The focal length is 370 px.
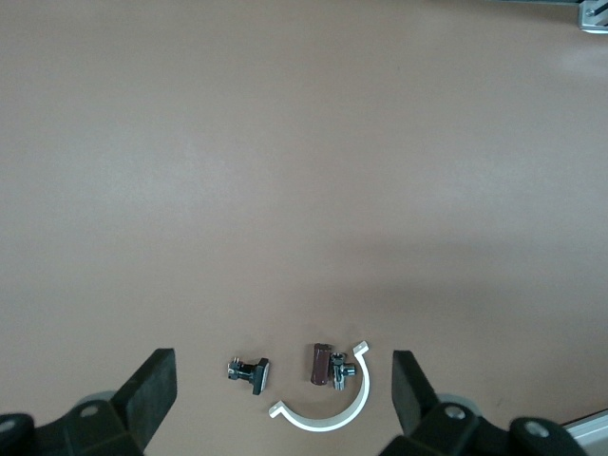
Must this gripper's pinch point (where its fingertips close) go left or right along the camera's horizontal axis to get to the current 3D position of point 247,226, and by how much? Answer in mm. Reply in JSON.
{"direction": "left", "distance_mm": 87}

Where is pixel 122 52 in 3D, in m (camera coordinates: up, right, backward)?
(0.280, -0.289, -0.570)

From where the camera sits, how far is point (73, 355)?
60.0cm

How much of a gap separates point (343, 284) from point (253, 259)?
155mm

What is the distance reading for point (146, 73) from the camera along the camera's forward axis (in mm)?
574

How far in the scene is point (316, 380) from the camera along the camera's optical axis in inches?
23.71

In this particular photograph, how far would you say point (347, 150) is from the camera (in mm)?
601

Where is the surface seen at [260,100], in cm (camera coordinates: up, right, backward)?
(21.1, -7.4, -58.7)

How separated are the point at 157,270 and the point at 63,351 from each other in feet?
0.675

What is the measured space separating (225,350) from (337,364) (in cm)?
18.8

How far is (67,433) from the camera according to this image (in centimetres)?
9.6

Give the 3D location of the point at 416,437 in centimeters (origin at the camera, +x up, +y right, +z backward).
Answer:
(-5.1, 2.7, -9.1)

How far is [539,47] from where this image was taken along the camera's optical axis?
60.6cm

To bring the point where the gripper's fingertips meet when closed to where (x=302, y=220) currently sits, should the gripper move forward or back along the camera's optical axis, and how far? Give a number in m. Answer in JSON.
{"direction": "forward", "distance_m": 0.441}

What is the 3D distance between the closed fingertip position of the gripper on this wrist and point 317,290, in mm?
452

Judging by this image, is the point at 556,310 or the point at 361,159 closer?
the point at 361,159

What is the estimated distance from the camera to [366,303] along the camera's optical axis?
620 mm

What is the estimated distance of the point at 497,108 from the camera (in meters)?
0.609

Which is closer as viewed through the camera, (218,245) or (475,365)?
(218,245)

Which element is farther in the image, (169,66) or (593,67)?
(593,67)

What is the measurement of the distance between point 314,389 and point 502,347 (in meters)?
0.336

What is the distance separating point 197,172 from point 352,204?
10.14 inches

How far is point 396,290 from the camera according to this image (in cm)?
62.1

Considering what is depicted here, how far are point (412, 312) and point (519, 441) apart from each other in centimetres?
55.3

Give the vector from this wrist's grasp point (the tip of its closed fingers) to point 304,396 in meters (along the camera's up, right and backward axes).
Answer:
(-0.218, 0.006, -0.462)
